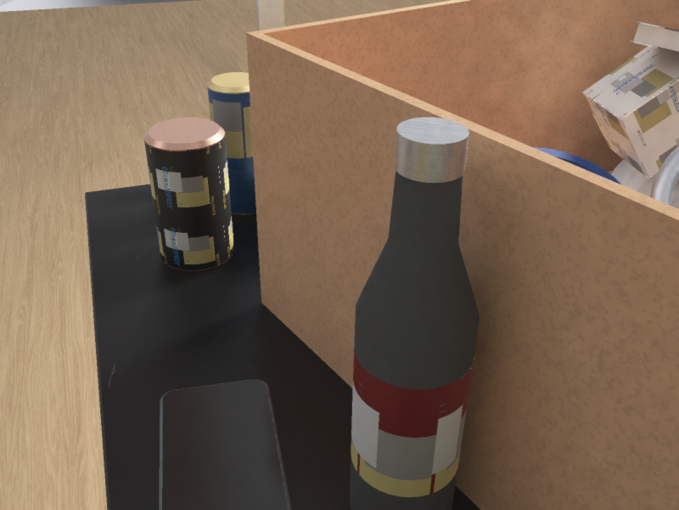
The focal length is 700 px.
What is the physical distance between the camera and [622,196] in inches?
10.43

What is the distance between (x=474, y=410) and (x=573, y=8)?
42.7 centimetres

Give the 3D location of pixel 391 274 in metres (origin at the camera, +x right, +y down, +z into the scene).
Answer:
(0.023, 0.009, 0.312)

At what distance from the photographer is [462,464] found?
408 millimetres

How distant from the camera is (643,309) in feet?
0.894

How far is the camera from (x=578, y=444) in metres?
0.324

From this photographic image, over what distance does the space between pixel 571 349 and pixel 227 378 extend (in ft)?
0.880

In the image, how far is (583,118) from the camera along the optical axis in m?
0.725

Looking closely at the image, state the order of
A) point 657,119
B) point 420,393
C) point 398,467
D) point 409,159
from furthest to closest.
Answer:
point 657,119, point 398,467, point 420,393, point 409,159

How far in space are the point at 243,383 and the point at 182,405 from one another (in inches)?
1.73

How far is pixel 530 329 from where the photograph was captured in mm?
327

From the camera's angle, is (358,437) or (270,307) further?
(270,307)

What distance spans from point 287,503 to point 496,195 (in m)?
0.213

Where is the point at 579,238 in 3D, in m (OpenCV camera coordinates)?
(0.099, -0.007, 0.288)

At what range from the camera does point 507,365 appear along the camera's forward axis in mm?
348

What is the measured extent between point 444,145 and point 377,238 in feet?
0.452

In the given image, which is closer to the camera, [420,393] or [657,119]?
[420,393]

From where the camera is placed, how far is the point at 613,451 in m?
0.308

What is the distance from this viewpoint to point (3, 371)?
1.496 meters

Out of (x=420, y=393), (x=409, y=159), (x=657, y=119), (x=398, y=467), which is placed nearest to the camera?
(x=409, y=159)

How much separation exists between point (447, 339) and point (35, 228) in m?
1.952

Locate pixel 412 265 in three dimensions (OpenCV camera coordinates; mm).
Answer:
(32, 5, 306)

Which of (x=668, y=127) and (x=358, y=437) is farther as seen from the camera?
(x=668, y=127)
